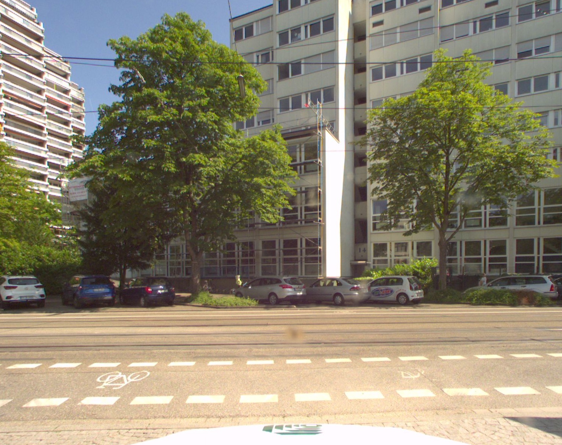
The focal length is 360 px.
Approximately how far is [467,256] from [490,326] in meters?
27.2

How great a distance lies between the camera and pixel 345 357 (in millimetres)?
6588

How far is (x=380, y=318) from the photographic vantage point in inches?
474

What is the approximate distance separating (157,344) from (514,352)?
737 centimetres

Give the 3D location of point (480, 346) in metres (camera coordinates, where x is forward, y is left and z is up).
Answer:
(7.14, -4.12, -2.51)

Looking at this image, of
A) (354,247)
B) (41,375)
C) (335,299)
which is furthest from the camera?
(354,247)

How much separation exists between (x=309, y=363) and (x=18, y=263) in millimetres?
26650

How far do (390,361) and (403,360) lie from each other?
25 cm

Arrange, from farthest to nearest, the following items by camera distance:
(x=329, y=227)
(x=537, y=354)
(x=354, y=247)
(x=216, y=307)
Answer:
(x=354, y=247) → (x=329, y=227) → (x=216, y=307) → (x=537, y=354)

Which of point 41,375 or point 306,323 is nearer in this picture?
point 41,375

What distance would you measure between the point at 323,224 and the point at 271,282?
9.42 meters

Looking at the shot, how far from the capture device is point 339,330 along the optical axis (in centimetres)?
958

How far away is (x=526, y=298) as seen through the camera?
16.8m

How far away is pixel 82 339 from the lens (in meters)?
8.59

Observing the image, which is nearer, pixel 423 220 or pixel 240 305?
pixel 240 305

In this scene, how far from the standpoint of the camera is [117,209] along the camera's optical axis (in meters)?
19.1

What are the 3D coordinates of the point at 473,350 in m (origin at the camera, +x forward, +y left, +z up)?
(6.89, -3.84, -2.50)

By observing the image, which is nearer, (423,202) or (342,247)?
(423,202)

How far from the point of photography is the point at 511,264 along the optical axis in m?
28.5

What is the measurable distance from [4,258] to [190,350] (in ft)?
79.5

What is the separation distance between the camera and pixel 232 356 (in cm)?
676

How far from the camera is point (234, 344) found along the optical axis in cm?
784

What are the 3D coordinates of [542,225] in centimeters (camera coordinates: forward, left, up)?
(2804, -2007, -25)
